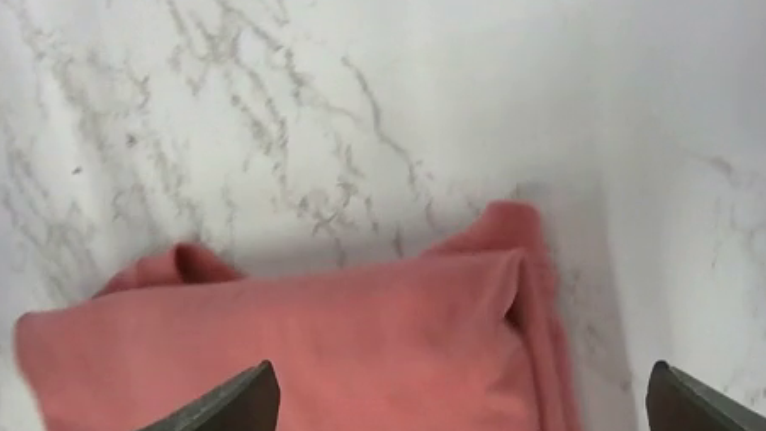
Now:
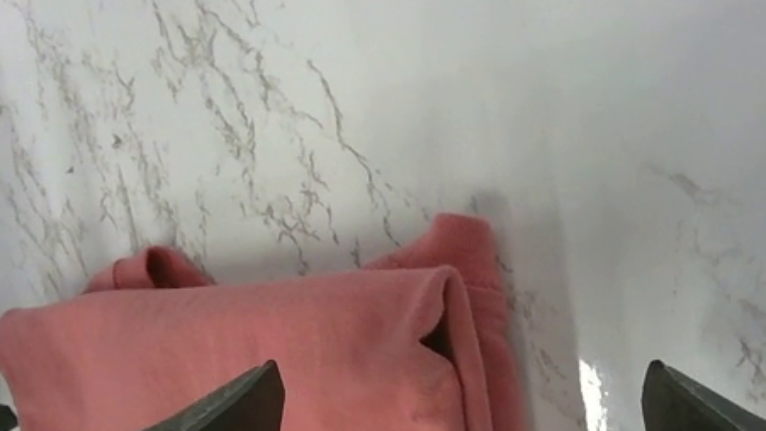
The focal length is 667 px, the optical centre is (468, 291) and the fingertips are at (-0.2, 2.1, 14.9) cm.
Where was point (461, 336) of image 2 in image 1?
[531, 315]
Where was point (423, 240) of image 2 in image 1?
[476, 226]
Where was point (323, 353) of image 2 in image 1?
[393, 334]
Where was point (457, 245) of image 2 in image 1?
[510, 230]
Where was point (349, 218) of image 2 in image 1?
[388, 208]
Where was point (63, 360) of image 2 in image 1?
[89, 360]
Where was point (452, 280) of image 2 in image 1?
[524, 263]
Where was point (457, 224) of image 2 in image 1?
[510, 211]
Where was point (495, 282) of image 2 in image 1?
[546, 263]
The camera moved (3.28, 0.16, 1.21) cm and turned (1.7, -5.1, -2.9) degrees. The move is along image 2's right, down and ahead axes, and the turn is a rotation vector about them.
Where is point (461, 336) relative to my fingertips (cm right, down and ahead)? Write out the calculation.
Same point in image 1: (531, 315)
Lens distortion: small
Corrected for the turn = (531, 315) rotated by (-1.7, 5.1, 2.9) degrees = (590, 340)
Parallax in x = 590 - 461 = 129 px
Pixels from centre = 590 - 468 = 122 px
Depth = (focal length * move right - pixels from centre * move ahead) / parallax = (667 * 3.28 - 122 * 1.21) / 129 = (2187.76 - 147.62) / 129 = 2040.14 / 129 = 15.8 cm
Right of the camera = (x - centre x) * depth / focal length = (461 - 468) * 15.8 / 667 = -0.2 cm
Down from the camera = (y - centre y) * depth / focal length = (336 - 291) * 15.8 / 667 = 1.1 cm
Offset = (right, down, depth) - fingertips = (-0.2, 1.1, 15.8) - (-0.2, 2.1, 14.9) = (0.0, -1.0, 0.9) cm
Is that point where the fingertips would close? maybe
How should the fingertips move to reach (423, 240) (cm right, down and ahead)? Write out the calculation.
Same point in image 1: (476, 226)
Lens distortion: small
Corrected for the turn = (476, 226) rotated by (-1.7, 5.1, 2.9) degrees = (538, 248)
Parallax in x = 538 - 423 = 115 px
Pixels from centre = 538 - 468 = 70 px
Depth = (focal length * move right - pixels from centre * move ahead) / parallax = (667 * 3.28 - 70 * 1.21) / 115 = (2187.76 - 84.7) / 115 = 2103.06 / 115 = 18.3 cm
Right of the camera = (x - centre x) * depth / focal length = (423 - 468) * 18.3 / 667 = -1.2 cm
Down from the camera = (y - centre y) * depth / focal length = (240 - 291) * 18.3 / 667 = -1.4 cm
Offset = (right, down, depth) - fingertips = (-1.2, -1.4, 18.3) - (-0.2, 2.1, 14.9) = (-1.0, -3.5, 3.4) cm
Is that point where the fingertips would close? no
